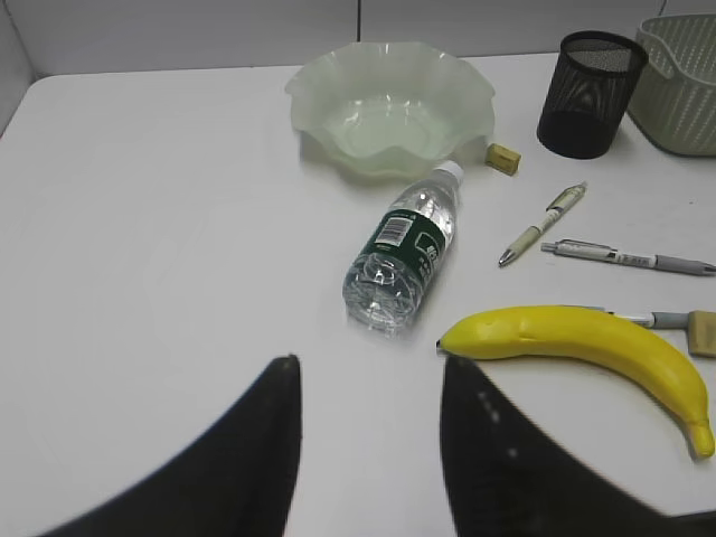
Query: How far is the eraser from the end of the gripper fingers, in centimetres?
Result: 38.8
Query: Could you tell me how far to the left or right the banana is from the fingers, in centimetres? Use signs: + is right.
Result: 15.6
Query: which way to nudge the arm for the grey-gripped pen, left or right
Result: right
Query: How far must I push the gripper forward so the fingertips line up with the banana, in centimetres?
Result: 24.2
